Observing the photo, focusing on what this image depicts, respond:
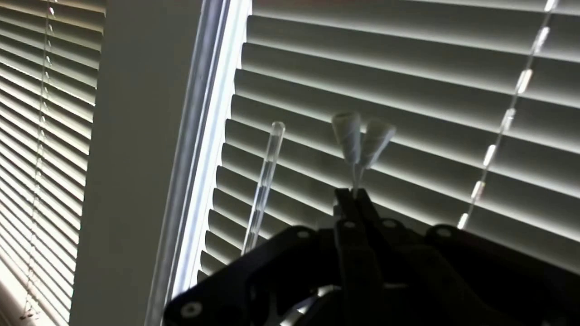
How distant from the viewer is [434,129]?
0.627ft

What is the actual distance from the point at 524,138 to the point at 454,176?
0.125 feet

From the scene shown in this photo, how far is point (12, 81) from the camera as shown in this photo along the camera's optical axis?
47.9 centimetres

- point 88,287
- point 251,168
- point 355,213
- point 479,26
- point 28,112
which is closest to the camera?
point 355,213

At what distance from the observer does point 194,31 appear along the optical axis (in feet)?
0.83

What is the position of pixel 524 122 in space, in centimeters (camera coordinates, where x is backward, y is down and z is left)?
(-16.8, -2.1, -11.7)

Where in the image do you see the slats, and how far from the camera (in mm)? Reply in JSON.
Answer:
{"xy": [443, 104], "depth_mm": 187}

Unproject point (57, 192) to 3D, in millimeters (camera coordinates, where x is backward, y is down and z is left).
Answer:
(-429, 36, 302)

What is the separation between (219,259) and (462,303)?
24.7cm

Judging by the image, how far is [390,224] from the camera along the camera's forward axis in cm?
12.8

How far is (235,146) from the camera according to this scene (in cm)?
27.2

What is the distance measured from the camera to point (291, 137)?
0.24 meters

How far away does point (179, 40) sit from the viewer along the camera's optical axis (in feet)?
0.85

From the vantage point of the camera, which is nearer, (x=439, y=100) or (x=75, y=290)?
(x=439, y=100)

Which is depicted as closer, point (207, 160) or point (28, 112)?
point (207, 160)

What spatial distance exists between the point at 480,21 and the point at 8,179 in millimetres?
642

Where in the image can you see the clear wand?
(264, 185)

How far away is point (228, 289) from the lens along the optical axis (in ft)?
0.31

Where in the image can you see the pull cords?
[354,175]

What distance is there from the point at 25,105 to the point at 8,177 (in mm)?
129
